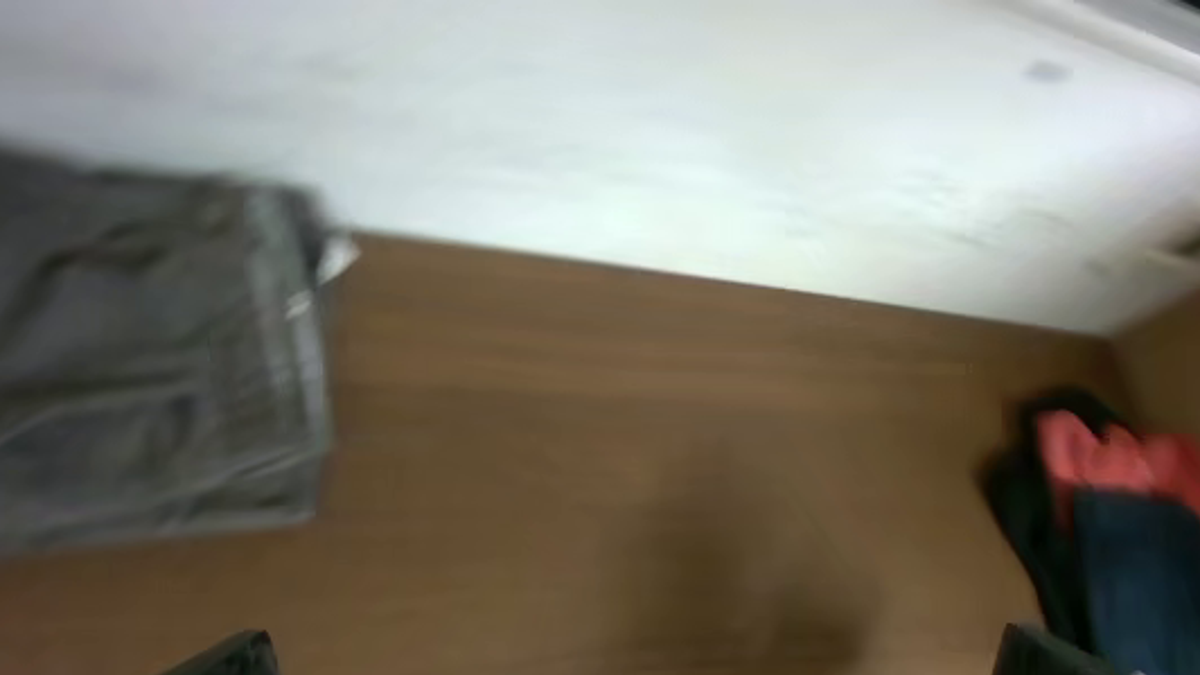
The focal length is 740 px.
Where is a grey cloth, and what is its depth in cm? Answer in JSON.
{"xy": [127, 409], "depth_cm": 48.0}
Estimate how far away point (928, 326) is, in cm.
93.4
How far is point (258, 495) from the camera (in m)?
0.51
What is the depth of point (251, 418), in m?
0.51
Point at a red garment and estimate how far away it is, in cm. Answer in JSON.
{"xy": [1119, 463], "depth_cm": 87.5}
